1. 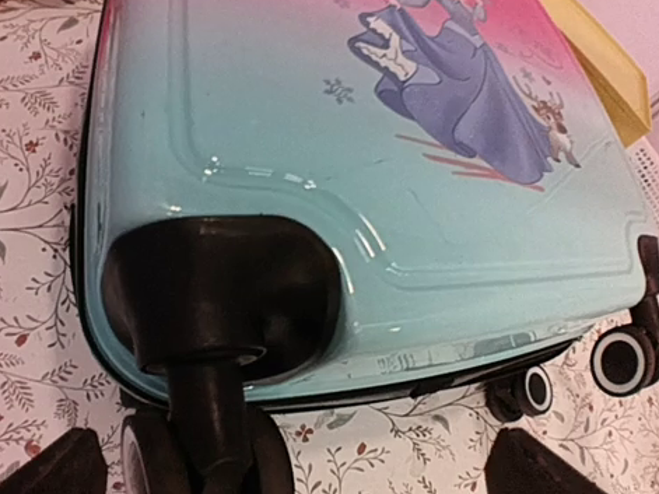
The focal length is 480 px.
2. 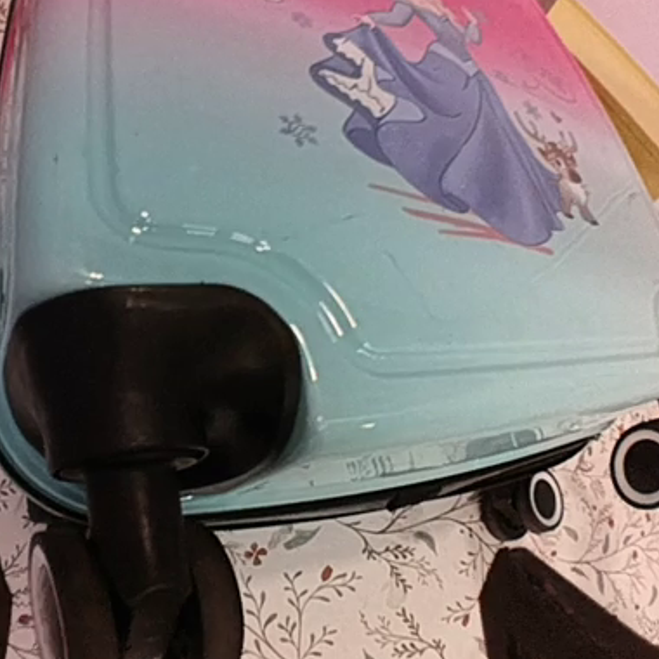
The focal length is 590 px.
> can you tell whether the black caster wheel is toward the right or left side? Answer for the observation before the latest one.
left
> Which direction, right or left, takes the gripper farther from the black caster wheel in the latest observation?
right
